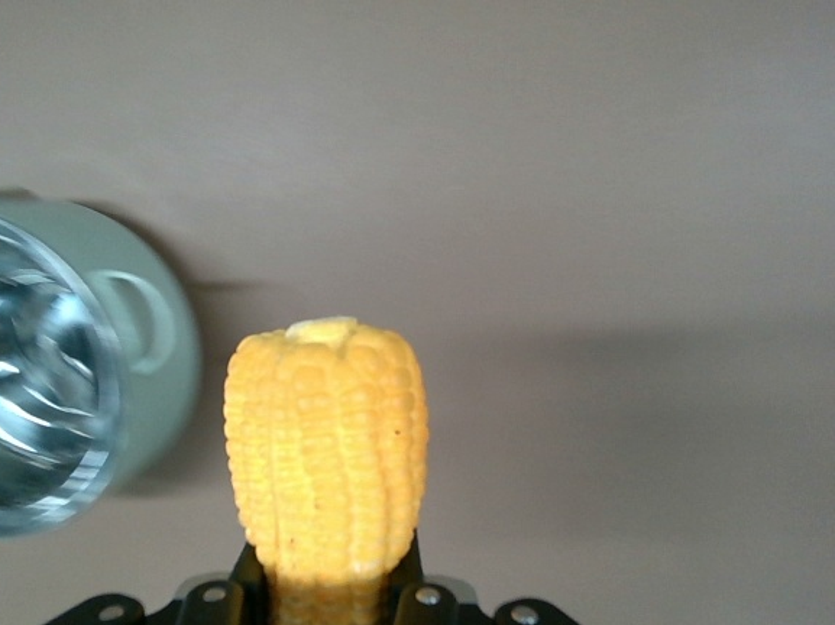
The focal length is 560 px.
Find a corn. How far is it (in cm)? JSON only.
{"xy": [324, 401], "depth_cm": 11.9}
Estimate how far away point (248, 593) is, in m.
0.123
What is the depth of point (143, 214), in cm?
48.0
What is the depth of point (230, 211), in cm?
47.0
